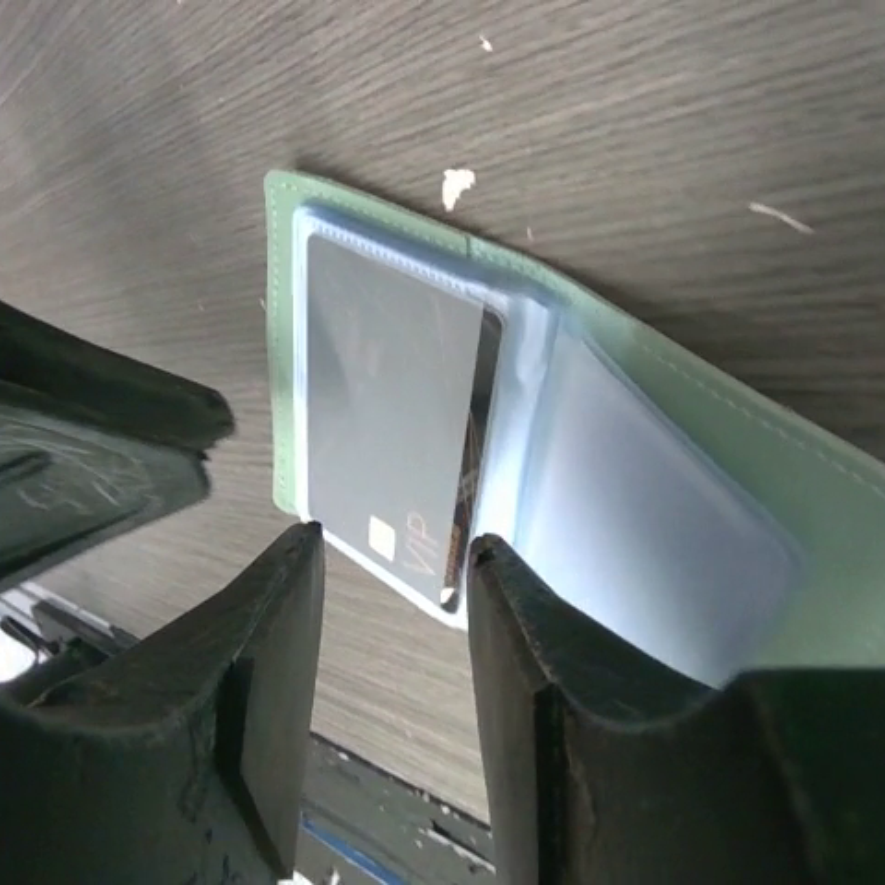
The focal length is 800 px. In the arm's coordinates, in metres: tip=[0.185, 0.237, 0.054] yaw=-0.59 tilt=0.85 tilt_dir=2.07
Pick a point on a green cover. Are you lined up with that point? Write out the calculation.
Green cover: at (882, 535)
Going straight down, the gripper lands at: (502, 483)
Gap right in the picture ≈ 0.069 m
Gap up in the picture ≈ 0.016 m, ignoring height (the point only appears below the landing spot because of the viewpoint)
Picture right, in the arm's axes = (cos(yaw), sin(yaw)) = (cos(-0.59), sin(-0.59)) = (0.831, -0.556)
Picture up, in the arm's axes = (-sin(yaw), cos(yaw)) = (0.556, 0.831)
Move = gap right × picture right + gap up × picture up = 0.069 × (0.831, -0.556) + 0.016 × (0.556, 0.831) = (0.066, -0.025) m
Goal = tip + move = (0.185, 0.237) + (0.066, -0.025) = (0.251, 0.212) m
Length of the move = √(0.066² + (-0.025)²) = 0.071 m
Lined up (within 0.02 m)? 0.071 ≥ 0.02, so no
